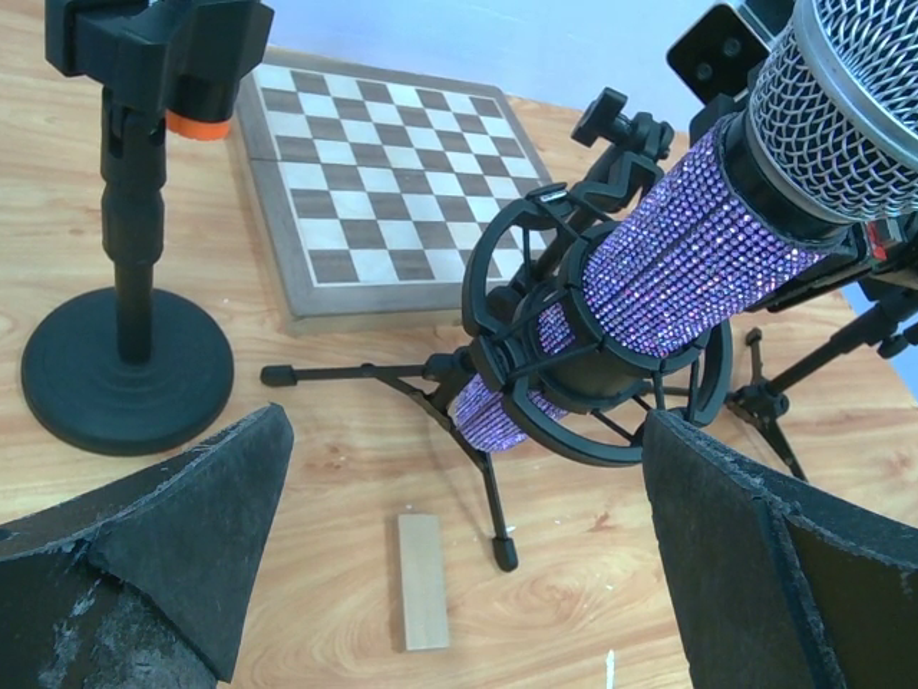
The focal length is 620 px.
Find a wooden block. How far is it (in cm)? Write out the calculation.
Pixel: (420, 559)
Edge pixels: (418, 514), (428, 648)
Span in the image = √((428 − 418)² + (648 − 514)²) = 134 px
Actual span ≈ 7.3 cm
Distance from the camera = focal length × actual span ÷ span in the image = 620 × 7.3 ÷ 134 = 33.8 cm
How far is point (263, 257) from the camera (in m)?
0.450
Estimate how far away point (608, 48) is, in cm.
71.1
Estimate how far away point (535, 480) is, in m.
0.439
